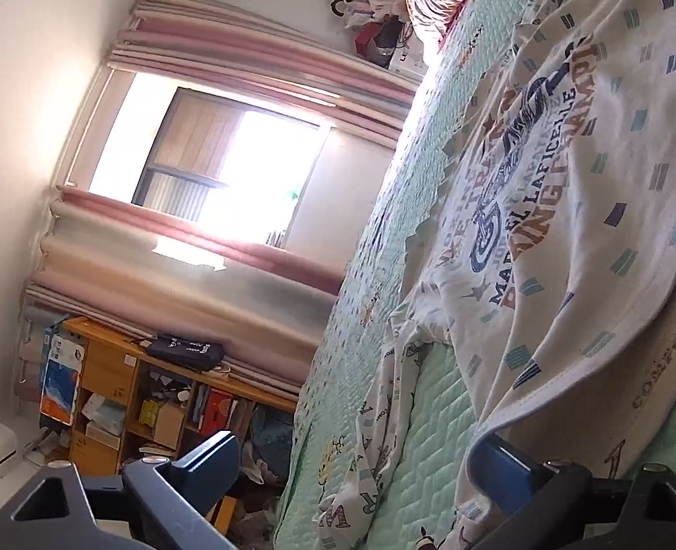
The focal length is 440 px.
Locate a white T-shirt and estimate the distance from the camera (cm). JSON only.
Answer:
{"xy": [555, 178], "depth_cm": 24.0}

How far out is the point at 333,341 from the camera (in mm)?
1359

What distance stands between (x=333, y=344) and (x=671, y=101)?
3.943ft

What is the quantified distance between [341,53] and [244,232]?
4.501 feet

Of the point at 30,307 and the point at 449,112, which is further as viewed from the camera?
the point at 30,307

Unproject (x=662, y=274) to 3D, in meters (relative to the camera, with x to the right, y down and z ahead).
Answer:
(0.114, -0.005, 0.124)

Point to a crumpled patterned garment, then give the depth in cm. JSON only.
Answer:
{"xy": [368, 458], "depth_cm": 37.9}

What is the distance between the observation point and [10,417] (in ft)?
7.870

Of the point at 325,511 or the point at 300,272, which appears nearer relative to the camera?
the point at 325,511

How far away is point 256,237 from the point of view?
2828mm

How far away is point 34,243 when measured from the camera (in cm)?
249.1

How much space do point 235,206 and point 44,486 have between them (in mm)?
3309

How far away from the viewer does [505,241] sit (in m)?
0.276

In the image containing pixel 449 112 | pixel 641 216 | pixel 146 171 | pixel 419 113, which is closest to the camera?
pixel 641 216

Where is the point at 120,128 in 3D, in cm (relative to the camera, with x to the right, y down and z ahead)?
(-153.9, -108.9, 271.8)

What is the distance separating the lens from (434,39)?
5.168 ft

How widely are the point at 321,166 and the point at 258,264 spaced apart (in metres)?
0.715

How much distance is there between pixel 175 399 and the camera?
2295 millimetres

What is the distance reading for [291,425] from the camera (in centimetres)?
226.7
